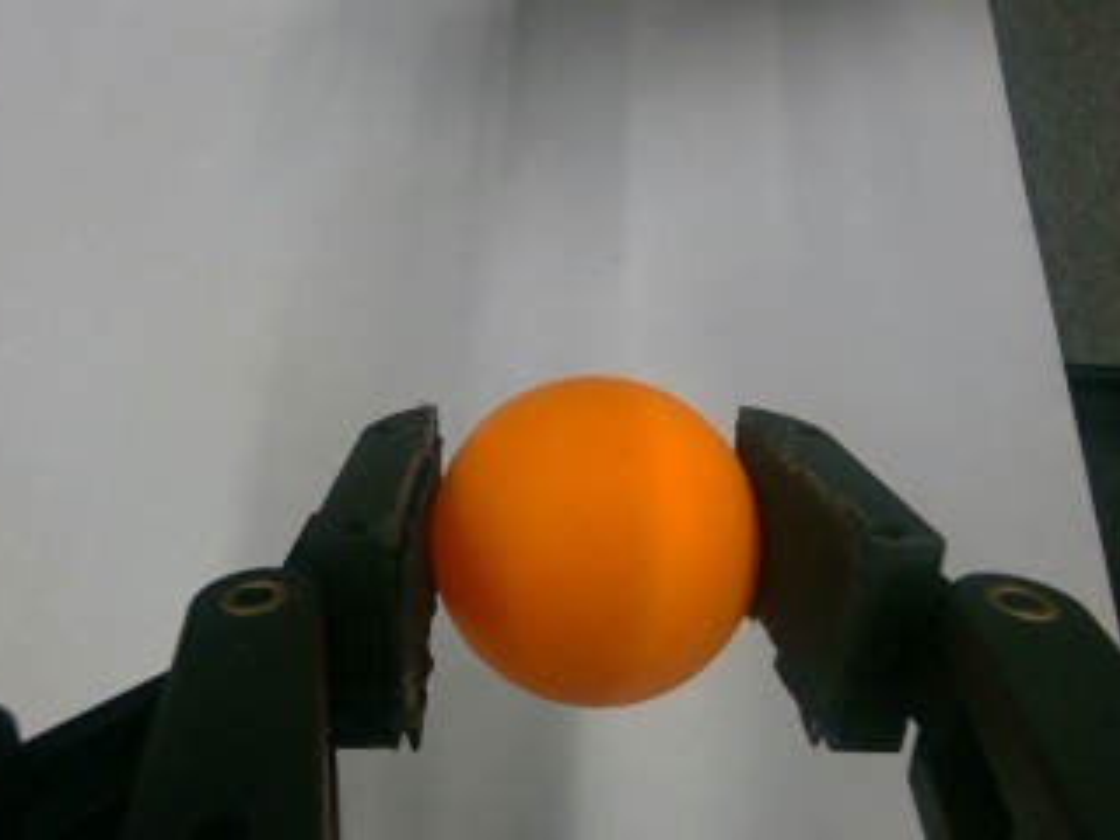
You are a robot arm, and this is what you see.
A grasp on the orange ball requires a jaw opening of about 0.037m.
